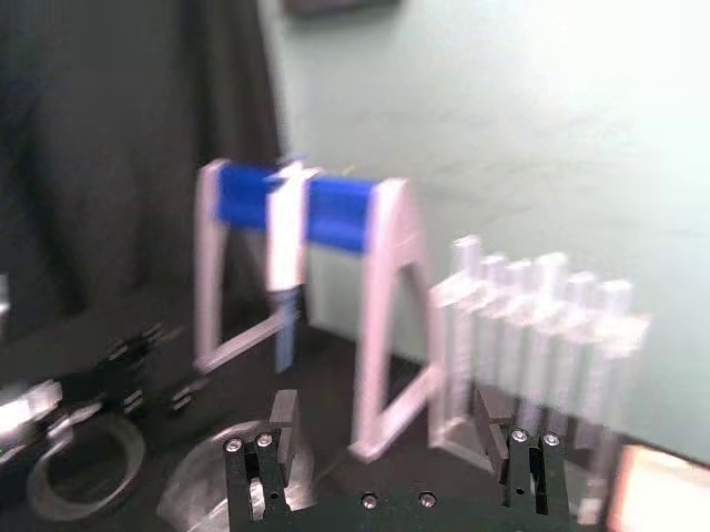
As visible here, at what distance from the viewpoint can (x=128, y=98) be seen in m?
0.75

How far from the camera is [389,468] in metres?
0.44

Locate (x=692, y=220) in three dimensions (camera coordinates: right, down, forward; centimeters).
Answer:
(46.2, -6.4, 59.1)

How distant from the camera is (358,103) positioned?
0.85 m

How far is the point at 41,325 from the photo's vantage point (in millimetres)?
745

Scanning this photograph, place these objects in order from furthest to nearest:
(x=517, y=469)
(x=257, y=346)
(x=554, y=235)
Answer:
(x=554, y=235) > (x=257, y=346) > (x=517, y=469)

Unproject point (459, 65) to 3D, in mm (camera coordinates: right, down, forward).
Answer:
(172, -328, 707)

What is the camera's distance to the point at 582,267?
2.309ft

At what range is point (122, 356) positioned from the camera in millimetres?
442

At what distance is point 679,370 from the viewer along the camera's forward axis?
2.204 feet

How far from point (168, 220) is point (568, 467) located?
31.06 inches

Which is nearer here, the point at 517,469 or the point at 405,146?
the point at 517,469

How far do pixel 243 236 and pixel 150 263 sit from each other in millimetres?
201

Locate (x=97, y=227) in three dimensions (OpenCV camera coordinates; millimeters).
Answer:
(-466, -71, 785)

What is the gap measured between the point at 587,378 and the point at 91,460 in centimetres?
74.4

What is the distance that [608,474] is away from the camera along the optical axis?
1.364 ft

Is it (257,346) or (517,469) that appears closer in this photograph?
(517,469)

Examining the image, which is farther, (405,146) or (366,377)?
(405,146)

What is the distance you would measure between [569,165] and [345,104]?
17.27 inches

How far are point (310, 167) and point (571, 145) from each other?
0.55 metres

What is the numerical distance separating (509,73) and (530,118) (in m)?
0.07

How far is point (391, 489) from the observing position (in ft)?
1.38

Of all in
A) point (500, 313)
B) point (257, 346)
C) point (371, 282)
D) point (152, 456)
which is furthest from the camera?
point (257, 346)
